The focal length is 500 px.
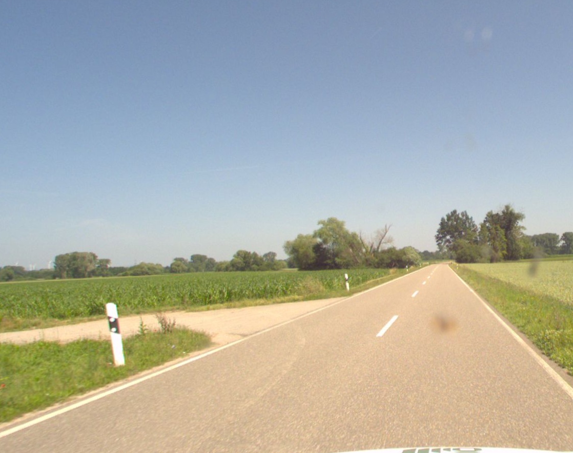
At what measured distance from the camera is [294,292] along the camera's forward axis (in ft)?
90.7

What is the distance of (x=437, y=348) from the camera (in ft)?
26.7

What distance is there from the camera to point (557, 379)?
214 inches

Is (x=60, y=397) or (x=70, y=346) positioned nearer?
(x=60, y=397)

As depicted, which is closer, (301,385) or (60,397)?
(301,385)

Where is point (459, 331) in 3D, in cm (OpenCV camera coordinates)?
(363, 219, 991)

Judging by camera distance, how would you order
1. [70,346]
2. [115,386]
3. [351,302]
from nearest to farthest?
[115,386], [70,346], [351,302]

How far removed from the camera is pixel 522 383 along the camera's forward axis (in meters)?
5.32

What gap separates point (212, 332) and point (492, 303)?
29.5 ft

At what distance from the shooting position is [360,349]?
865 cm

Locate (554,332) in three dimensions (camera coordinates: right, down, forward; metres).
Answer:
(4.56, 1.80, 7.63)

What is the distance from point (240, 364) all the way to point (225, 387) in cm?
150

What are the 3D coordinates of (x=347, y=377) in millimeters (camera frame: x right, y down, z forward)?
(811, 1959, 6497)

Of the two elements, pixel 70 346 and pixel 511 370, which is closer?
pixel 511 370

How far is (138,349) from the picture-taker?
10.1 m

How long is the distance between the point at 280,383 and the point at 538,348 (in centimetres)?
434

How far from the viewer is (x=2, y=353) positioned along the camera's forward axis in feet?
43.3

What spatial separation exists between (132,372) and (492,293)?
14185 millimetres

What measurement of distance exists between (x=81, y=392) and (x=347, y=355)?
3.59m

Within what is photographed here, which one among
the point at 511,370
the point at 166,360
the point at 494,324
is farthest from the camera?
the point at 494,324

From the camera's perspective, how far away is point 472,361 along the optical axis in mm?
6843

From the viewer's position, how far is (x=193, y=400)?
6.08m

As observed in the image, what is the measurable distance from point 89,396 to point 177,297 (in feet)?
84.1
